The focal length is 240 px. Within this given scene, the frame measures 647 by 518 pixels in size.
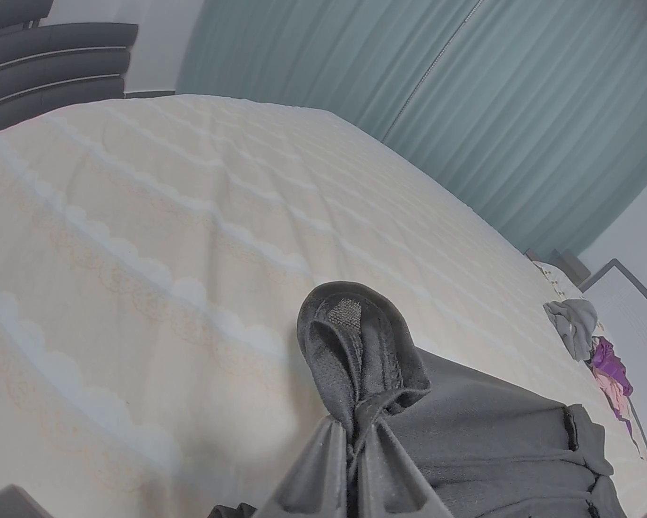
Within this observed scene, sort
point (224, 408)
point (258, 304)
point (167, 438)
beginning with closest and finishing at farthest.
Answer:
point (167, 438) → point (224, 408) → point (258, 304)

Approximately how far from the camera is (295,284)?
0.607 feet

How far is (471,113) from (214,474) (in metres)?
1.744

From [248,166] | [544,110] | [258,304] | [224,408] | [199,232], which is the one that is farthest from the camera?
[544,110]

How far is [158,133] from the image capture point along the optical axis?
0.865 feet

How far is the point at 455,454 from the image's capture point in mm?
119

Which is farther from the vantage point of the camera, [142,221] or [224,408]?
[142,221]

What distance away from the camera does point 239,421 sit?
10.0 cm

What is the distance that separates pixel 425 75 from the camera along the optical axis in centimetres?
119.2

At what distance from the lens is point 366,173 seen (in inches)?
20.84

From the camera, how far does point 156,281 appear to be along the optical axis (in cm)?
13.4

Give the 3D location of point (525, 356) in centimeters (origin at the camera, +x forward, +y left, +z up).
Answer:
(27.7, -30.7, -14.1)

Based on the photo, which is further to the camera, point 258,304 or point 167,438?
point 258,304

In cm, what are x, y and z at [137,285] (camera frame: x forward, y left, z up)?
(12.6, 11.0, -1.2)

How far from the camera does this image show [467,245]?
0.525m

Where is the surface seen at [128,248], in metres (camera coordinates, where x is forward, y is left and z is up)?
(0.141, 0.129, 0.011)

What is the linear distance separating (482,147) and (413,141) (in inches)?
17.12

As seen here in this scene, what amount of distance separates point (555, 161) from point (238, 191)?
187.0 cm

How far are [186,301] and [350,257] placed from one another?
0.158m

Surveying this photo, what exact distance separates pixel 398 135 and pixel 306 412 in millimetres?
1620

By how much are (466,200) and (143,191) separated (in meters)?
1.709

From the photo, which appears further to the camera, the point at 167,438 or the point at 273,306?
the point at 273,306

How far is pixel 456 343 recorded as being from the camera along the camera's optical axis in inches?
8.74
